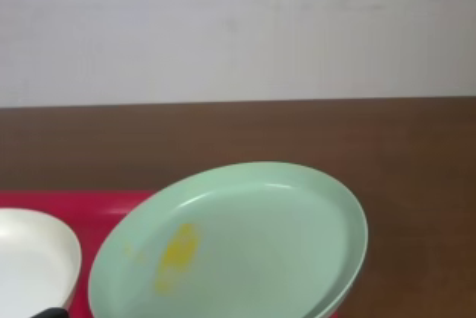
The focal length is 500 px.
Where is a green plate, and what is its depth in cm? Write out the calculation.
Position in the image: (227, 263)
Endpoints: (92, 311), (364, 220)
Size in the image = sqrt((364 - 92)**2 + (311 - 220)**2) = 287 px
Real size ~ 18.5 cm
Depth = focal length * real size / size in the image = 500 * 18.5 / 287 = 32.2 cm
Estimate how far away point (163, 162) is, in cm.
49.7
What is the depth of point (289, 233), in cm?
36.6
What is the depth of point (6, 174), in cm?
48.2
